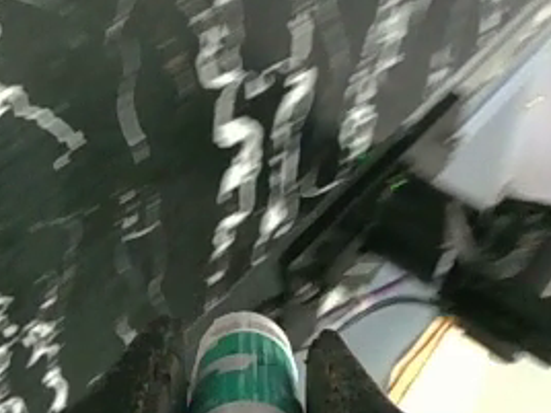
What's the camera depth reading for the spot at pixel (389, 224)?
548 millimeters
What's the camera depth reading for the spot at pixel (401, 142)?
567 millimeters
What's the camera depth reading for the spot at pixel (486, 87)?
663 millimeters
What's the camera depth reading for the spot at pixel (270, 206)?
450 millimeters
